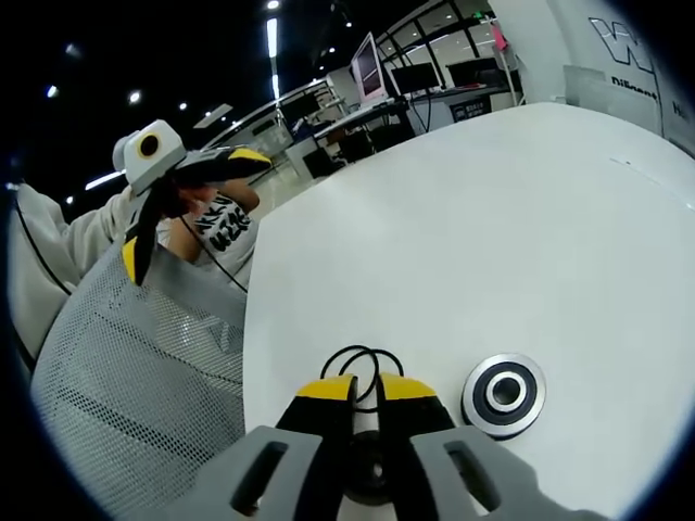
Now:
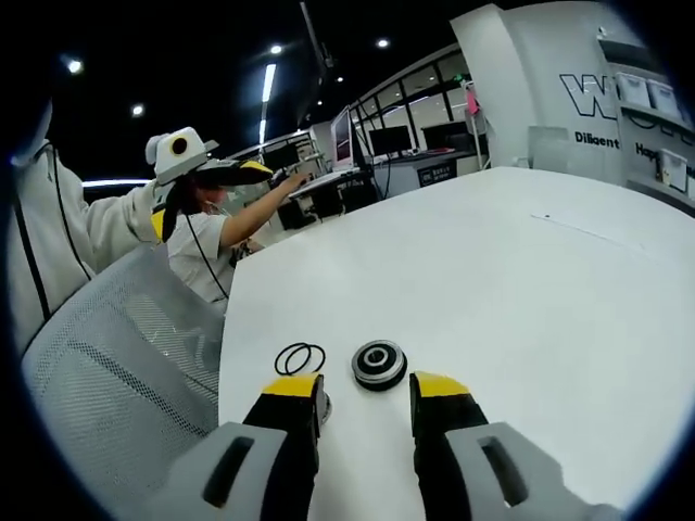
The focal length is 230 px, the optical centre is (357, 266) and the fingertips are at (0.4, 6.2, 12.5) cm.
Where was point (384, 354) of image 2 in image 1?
[520, 386]
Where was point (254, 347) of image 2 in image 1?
[281, 337]
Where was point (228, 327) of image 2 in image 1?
[249, 307]
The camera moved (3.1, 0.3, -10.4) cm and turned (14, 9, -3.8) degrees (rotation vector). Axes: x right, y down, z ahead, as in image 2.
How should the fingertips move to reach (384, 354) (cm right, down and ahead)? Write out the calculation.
Same point in image 1: (520, 386)
Lens distortion: too large to triangulate
Depth ≈ 16.7 cm
Right of the camera ≈ 2.1 cm
Down from the camera ≈ 6.8 cm
From the fingertips = (right, down, depth) − fingertips = (2.1, 6.8, 16.7) − (0.4, 6.2, 12.5) = (1.7, 0.6, 4.2) cm
Is that point where the fingertips would close? no
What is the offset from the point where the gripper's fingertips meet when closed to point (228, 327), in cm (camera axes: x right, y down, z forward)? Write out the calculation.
Same point in image 1: (249, 307)
Lens distortion: too large to triangulate
Depth ≈ 29.9 cm
Right of the camera ≈ -19.3 cm
Down from the camera ≈ 9.2 cm
From the fingertips = (right, down, depth) − fingertips = (-19.3, 9.2, 29.9) − (0.4, 6.2, 12.5) = (-19.7, 3.0, 17.4) cm
Is that point where the fingertips would close? no
